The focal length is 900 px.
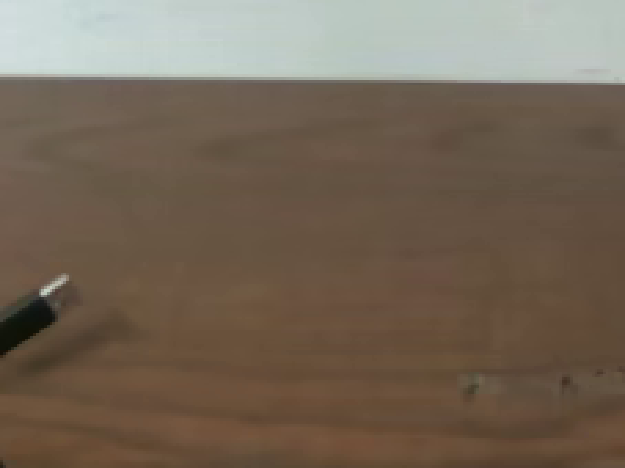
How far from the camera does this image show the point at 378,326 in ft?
1.273

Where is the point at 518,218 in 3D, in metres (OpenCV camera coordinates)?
(0.107, -0.008, 0.449)

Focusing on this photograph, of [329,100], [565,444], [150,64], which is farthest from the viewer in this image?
[150,64]

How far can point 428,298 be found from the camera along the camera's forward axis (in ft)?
1.311

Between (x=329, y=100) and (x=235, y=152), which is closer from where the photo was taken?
(x=235, y=152)

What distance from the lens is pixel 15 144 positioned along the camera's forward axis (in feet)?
1.852

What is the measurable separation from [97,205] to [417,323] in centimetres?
19.9

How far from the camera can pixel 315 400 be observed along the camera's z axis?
0.354 m

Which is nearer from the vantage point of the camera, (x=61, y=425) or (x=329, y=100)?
(x=61, y=425)

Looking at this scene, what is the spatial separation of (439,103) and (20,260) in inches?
10.50

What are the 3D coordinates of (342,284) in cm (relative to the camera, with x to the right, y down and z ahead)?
(1.5, 2.3, 41.6)

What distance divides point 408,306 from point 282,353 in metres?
0.061

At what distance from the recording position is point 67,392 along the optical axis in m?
0.372

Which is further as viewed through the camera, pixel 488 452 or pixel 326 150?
pixel 326 150

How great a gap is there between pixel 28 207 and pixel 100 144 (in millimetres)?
73

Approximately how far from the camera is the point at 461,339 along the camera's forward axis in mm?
375

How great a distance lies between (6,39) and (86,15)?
60 millimetres

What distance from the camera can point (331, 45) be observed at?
1.968ft

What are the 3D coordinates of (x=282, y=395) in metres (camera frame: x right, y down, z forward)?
(-0.010, 0.063, 0.357)

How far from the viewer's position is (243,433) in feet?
1.122

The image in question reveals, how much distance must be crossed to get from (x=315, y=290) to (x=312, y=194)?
3.45 inches

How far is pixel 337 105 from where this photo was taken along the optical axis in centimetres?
58.1

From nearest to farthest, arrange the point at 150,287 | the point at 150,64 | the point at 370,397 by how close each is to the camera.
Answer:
the point at 370,397
the point at 150,287
the point at 150,64
